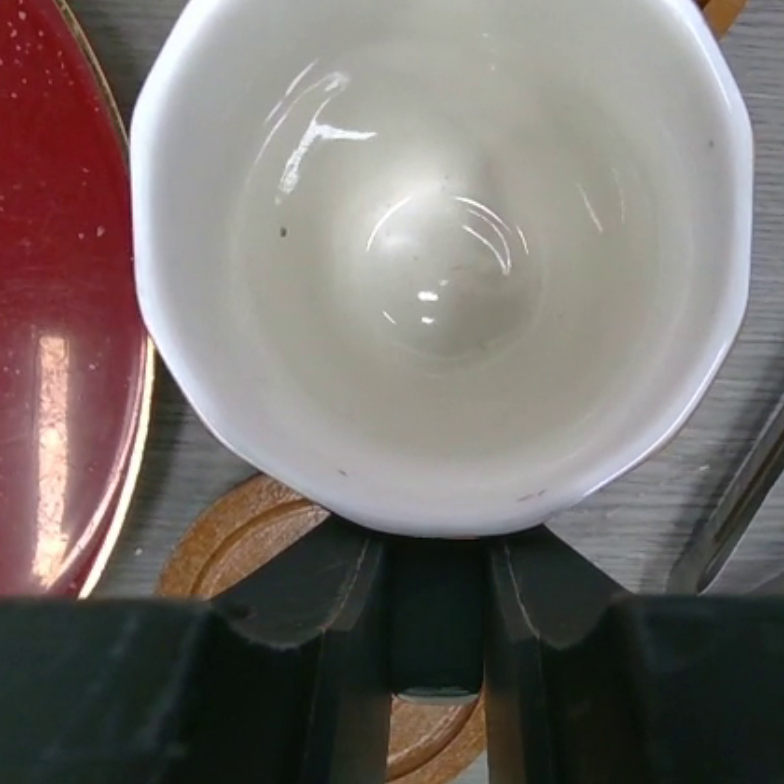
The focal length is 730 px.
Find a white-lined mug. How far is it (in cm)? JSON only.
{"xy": [443, 183], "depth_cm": 11.3}
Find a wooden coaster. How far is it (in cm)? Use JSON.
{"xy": [260, 516], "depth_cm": 20.9}
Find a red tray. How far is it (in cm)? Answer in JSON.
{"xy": [4, 351], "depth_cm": 20.9}
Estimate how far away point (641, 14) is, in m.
0.09
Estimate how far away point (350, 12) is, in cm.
9.3
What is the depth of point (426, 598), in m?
0.11
